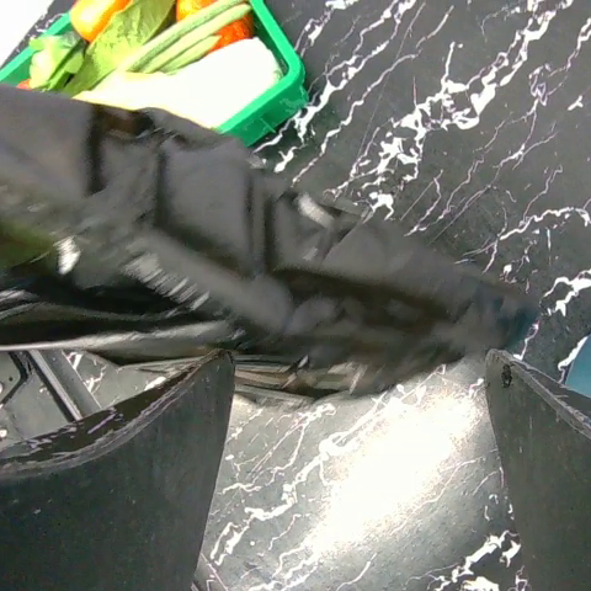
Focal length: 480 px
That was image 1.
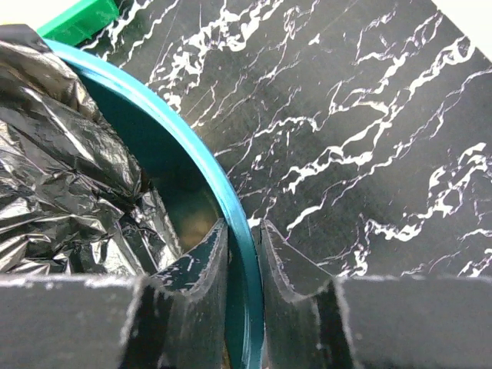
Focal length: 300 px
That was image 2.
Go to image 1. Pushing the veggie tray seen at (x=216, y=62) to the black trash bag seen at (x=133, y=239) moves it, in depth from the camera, closer
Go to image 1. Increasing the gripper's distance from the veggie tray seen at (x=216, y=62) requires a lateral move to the right.
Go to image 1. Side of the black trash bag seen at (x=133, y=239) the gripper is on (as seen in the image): right
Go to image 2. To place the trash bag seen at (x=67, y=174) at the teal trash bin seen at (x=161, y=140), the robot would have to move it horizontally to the right in the image.
